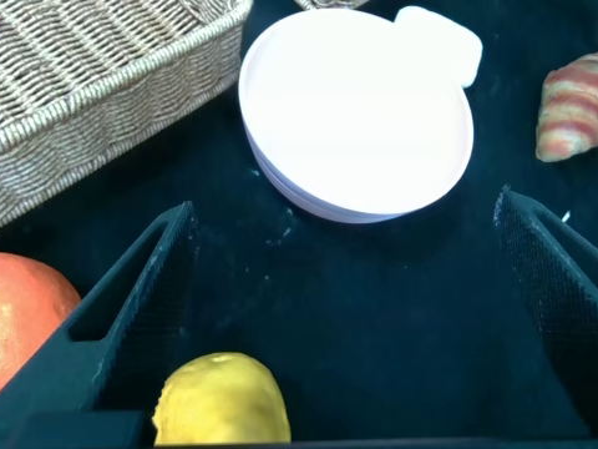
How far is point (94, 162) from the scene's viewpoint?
10.28 inches

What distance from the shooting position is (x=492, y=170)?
1.108 ft

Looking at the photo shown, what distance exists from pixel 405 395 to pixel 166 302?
20.9 cm

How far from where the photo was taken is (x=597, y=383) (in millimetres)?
77

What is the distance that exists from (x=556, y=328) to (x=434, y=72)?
22.1 centimetres

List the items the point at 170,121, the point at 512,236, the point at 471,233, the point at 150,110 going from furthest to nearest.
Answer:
1. the point at 471,233
2. the point at 170,121
3. the point at 150,110
4. the point at 512,236

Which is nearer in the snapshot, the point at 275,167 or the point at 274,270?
the point at 275,167

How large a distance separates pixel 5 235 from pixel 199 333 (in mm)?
128

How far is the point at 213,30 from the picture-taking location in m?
0.248

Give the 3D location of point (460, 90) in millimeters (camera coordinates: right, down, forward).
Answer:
(106, -88, 258)

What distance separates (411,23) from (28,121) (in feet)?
1.012

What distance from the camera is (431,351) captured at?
0.268 metres

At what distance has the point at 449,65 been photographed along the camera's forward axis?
34.6 cm

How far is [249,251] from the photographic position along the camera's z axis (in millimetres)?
268

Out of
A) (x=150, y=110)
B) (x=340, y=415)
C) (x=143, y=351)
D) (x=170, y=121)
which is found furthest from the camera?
(x=170, y=121)

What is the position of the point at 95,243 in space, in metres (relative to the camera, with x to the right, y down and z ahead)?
(-0.124, 0.012, 0.250)

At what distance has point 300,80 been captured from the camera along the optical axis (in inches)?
10.64

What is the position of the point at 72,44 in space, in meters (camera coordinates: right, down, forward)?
(-0.161, -0.129, 0.290)

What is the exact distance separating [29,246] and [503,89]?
1.339 feet

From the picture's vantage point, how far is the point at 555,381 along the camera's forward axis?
0.910 ft

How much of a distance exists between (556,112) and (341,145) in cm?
21.9

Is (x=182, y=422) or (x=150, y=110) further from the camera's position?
(x=150, y=110)

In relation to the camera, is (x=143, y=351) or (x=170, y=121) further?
(x=170, y=121)
